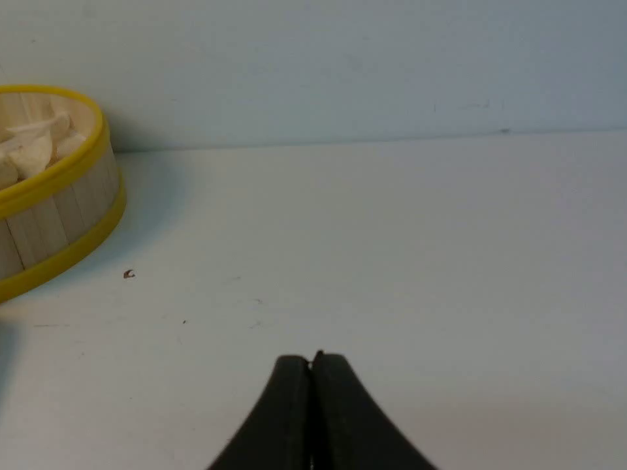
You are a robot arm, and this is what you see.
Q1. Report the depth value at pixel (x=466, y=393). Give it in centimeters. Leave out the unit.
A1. 31.1

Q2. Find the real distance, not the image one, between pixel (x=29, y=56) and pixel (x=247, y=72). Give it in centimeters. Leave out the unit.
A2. 20.0

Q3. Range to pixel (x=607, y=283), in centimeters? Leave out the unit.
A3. 38.2

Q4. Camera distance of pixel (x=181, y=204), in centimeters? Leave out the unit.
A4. 49.8

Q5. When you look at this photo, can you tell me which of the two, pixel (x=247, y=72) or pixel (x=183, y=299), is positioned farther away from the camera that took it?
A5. pixel (x=247, y=72)

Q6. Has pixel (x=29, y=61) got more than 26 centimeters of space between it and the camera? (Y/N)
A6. Y

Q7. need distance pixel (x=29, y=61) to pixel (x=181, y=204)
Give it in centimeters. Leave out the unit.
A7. 20.5

